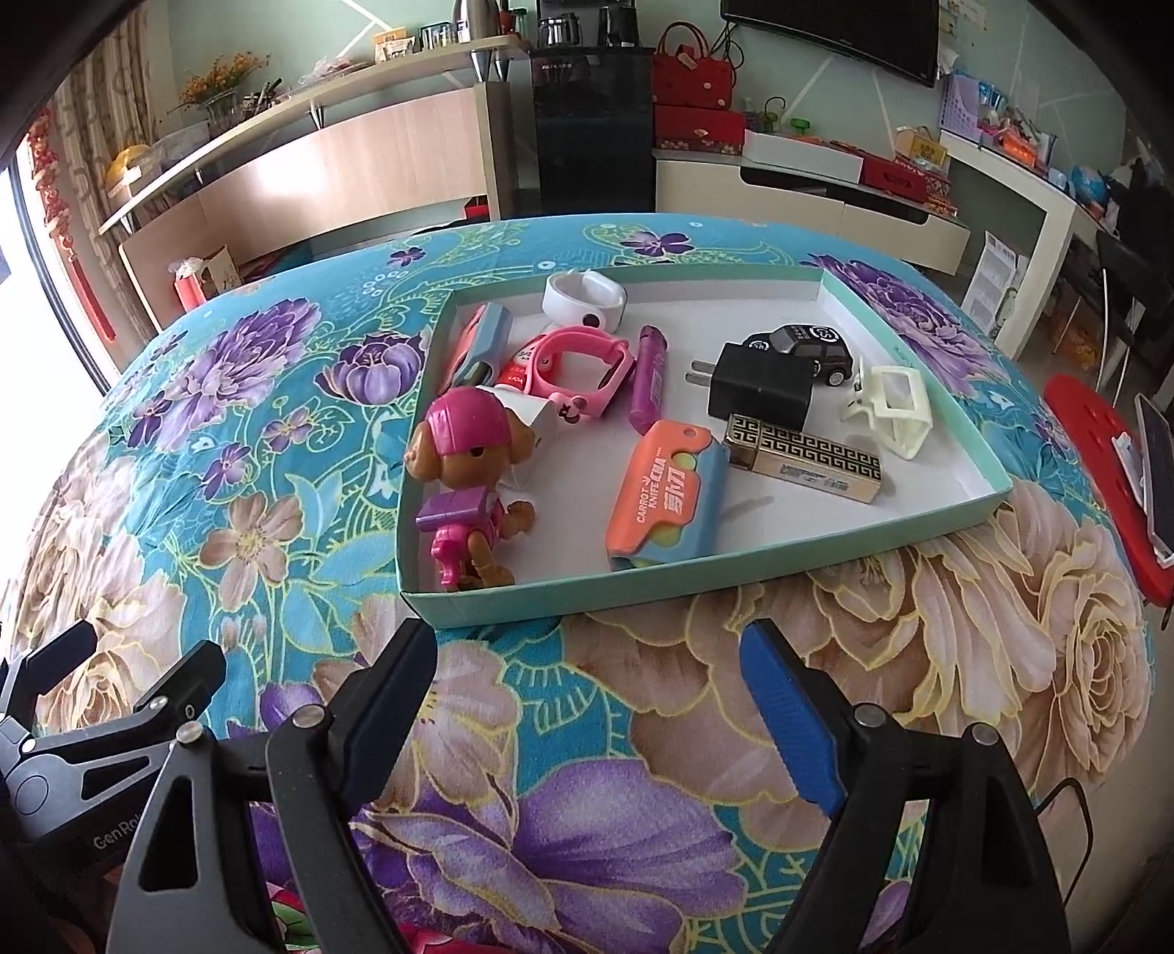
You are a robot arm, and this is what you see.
Input: If you scanned the image starting at its left edge, which would you reach last, the pink cap located at (467,419) or the black charger?
Output: The black charger
Input: Someone named the side of the pink cap located at (467,419) that the black charger is on and got it wrong. Which side did they name, left or right?
Output: Left
